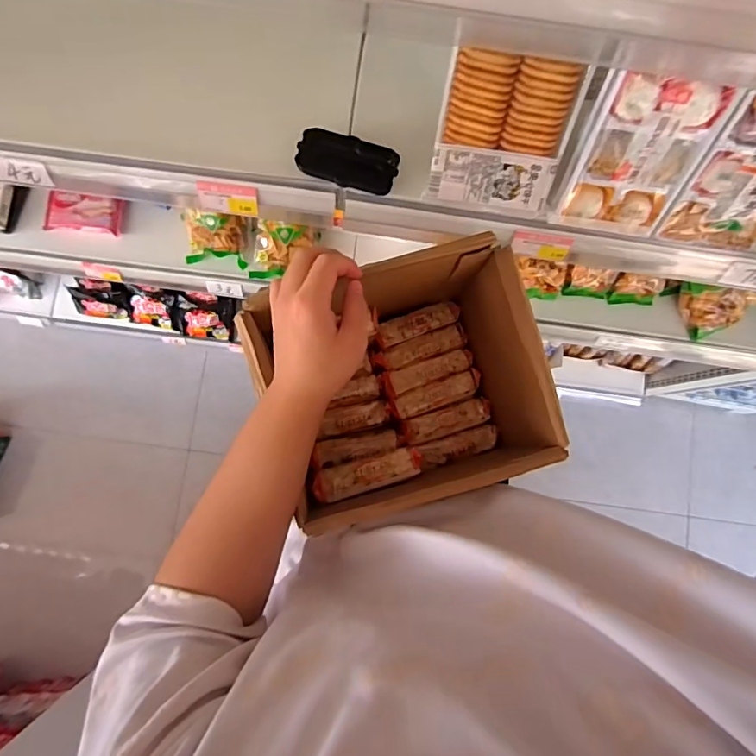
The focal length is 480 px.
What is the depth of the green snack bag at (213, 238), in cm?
92.4
